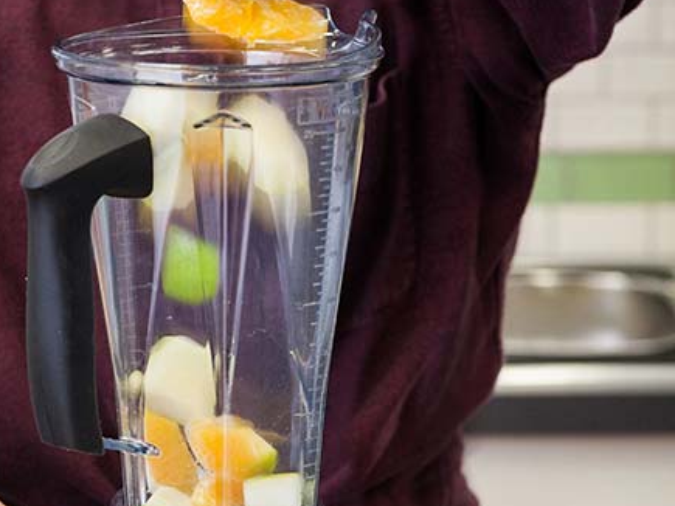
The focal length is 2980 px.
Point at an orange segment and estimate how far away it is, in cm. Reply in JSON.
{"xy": [253, 17], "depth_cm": 143.8}
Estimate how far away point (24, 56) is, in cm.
173.8
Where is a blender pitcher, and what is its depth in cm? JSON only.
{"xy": [199, 315], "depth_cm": 147.2}
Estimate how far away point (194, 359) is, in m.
1.464
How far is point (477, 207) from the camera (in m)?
1.776
